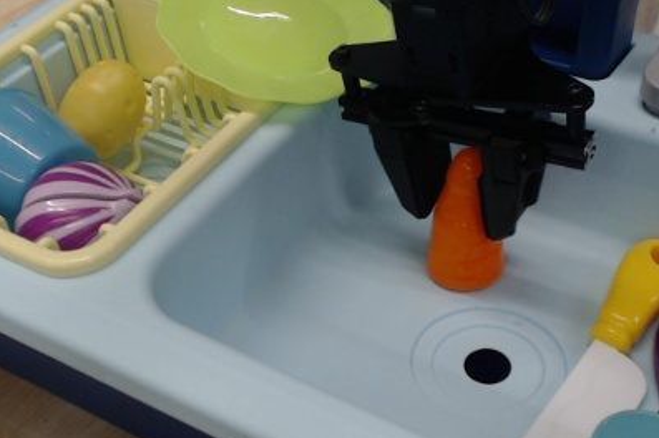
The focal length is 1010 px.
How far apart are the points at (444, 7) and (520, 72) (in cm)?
4.2
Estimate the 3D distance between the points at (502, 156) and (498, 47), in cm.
3.7
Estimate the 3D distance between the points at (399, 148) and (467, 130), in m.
0.027
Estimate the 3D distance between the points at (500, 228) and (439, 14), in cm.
9.1
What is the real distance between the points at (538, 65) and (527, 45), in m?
0.013
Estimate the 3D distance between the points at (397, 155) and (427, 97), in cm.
3.5
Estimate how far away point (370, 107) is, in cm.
38.3
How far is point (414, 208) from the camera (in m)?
0.401
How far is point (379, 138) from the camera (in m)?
0.379
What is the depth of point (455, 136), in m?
0.370
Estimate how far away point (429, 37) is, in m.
0.332
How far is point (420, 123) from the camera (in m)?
0.375
